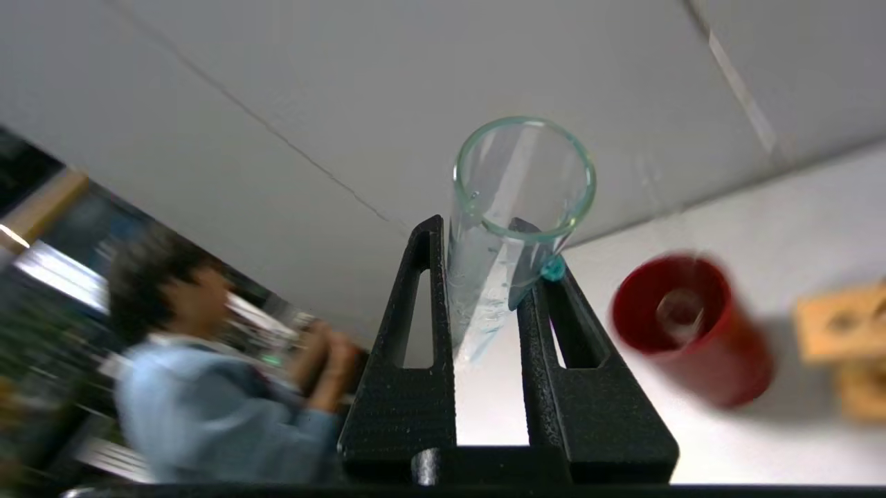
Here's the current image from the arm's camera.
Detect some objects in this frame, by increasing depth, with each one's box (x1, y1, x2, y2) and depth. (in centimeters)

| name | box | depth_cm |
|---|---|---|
| wooden block | [795, 285, 886, 364] | 21.7 |
| red cup | [612, 254, 774, 407] | 27.7 |
| wooden block | [0, 168, 89, 255] | 202.8 |

